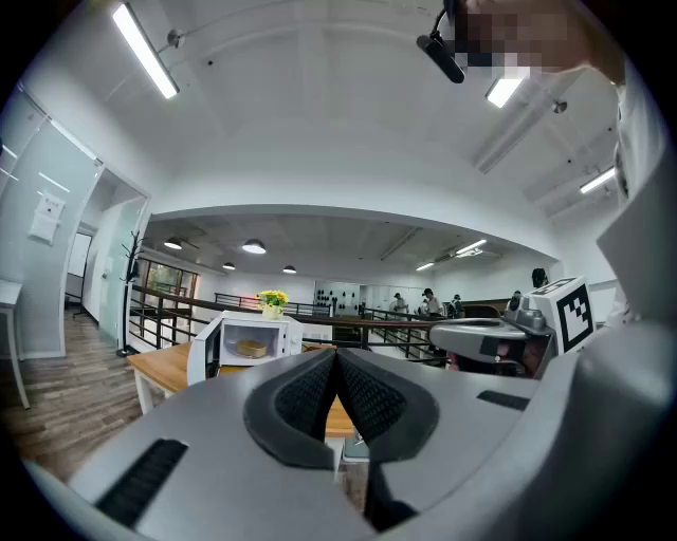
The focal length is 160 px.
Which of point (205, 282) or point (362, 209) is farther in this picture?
point (205, 282)

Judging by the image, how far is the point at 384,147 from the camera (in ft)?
5.940

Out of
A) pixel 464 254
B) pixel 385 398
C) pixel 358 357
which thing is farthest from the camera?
pixel 464 254

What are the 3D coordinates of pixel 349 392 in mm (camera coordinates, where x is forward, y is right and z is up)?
(90, 8, -80)

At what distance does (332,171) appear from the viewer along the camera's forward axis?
5.590 ft

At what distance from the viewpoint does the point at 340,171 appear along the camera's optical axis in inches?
67.21

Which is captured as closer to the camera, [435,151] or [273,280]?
[435,151]

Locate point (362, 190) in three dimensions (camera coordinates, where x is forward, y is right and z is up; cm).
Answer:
(167.3, 27.5, 90.0)

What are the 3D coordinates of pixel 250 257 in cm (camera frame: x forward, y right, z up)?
(555.8, -329.5, 50.0)

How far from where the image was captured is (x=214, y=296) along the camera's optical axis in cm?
516.7

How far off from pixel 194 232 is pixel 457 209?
6.897m

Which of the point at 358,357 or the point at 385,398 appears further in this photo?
the point at 358,357

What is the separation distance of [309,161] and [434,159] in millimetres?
1788

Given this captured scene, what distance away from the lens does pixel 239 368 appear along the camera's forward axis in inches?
24.87

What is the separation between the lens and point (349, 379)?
3.63 inches

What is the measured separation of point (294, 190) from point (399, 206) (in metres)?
1.191

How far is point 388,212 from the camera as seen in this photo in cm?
164.7

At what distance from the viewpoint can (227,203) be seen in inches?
63.19

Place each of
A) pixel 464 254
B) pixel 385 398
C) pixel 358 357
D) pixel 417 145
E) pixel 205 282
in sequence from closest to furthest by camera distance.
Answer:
pixel 385 398
pixel 358 357
pixel 417 145
pixel 464 254
pixel 205 282

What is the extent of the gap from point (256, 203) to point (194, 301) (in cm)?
130.2

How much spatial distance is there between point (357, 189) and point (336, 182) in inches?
9.64

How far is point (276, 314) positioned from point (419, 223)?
1828 millimetres

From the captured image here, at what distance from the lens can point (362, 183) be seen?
1.690m
